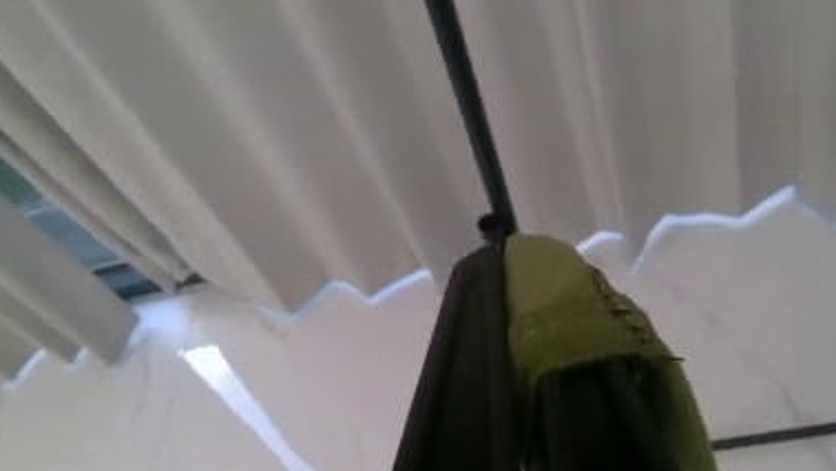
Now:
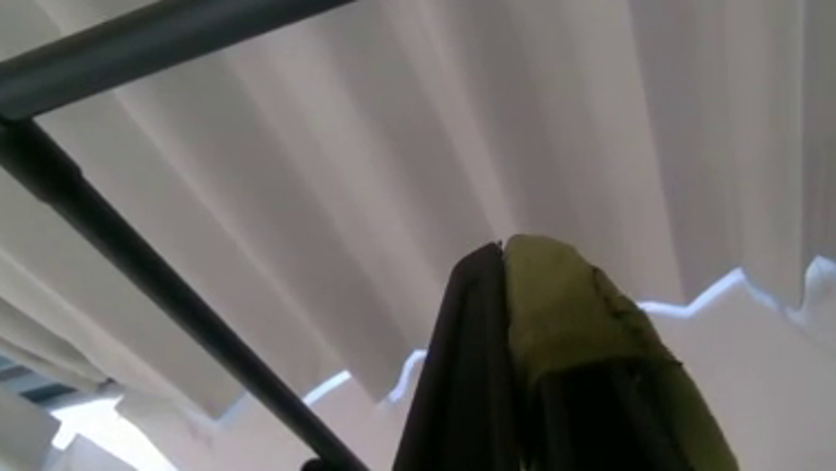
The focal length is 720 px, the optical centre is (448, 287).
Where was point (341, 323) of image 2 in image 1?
[425, 217]
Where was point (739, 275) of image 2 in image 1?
[791, 191]
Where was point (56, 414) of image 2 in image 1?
[136, 310]
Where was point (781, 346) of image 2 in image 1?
[829, 253]
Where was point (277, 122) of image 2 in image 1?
[401, 6]
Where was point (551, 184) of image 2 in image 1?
[635, 84]
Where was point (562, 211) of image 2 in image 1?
[641, 112]
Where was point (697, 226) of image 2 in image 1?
[760, 136]
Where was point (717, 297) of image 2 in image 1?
[769, 210]
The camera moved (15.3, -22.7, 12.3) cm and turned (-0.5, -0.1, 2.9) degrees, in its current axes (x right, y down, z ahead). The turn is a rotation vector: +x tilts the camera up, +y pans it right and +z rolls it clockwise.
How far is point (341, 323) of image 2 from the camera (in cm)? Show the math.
Same point in image 1: (425, 217)
Lens distortion: small
Without the rotation = (425, 217) rotated by (0.5, 0.1, -2.9) degrees = (423, 212)
Shift in y = 212 - 323 = -111 px
Pixels from centre = 212 - 287 = -75 px
Depth = (focal length * move down - pixels from centre * move ahead) / shift = (720 * (-22.7) - (-75) * 12.3) / (-111) = (-16344 - (-922.5)) / (-111) = -15421.5 / (-111) = 138.9 cm
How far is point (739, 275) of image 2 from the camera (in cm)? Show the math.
Same point in image 1: (791, 191)
Lens distortion: small
Without the rotation = (791, 191) rotated by (0.5, 0.1, -2.9) degrees = (788, 167)
Shift in y = 167 - 275 = -108 px
Pixels from centre = 167 - 287 = -120 px
Depth = (focal length * move down - pixels from centre * move ahead) / shift = (720 * (-22.7) - (-120) * 12.3) / (-108) = (-16344 - (-1476)) / (-108) = -14868 / (-108) = 137.7 cm
